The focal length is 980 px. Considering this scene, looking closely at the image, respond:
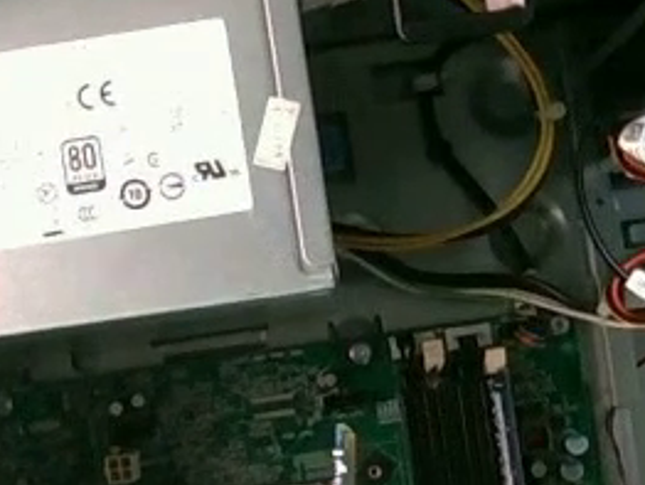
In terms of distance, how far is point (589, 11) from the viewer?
0.37 meters

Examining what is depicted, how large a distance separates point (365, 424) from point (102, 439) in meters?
0.10

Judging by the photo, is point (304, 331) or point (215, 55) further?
point (304, 331)

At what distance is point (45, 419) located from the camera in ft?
1.13

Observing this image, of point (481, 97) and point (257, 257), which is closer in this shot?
point (257, 257)

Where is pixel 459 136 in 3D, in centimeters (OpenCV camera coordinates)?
(5.0, -3.8, 37.4)

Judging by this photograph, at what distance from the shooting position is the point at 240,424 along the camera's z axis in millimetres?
348

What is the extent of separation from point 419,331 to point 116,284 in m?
0.16

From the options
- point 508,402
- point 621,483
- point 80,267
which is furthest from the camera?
point 621,483

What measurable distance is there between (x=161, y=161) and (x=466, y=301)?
0.17m

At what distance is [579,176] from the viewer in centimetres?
36.7

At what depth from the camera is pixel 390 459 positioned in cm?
34.8

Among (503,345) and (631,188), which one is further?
(631,188)

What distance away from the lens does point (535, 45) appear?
0.37 m

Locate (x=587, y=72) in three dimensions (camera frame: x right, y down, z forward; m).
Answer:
(0.096, -0.061, 0.371)

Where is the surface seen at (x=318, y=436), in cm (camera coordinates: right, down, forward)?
(-0.1, 7.0, 34.8)

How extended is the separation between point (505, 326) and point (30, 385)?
0.17 m

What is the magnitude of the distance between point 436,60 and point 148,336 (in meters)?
0.15

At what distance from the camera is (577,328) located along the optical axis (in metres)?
0.36

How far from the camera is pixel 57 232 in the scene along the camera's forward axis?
8.39 inches

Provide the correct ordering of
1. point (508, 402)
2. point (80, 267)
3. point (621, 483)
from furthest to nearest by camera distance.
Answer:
point (621, 483) → point (508, 402) → point (80, 267)

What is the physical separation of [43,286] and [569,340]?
0.21m

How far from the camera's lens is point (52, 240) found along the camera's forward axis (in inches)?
8.38
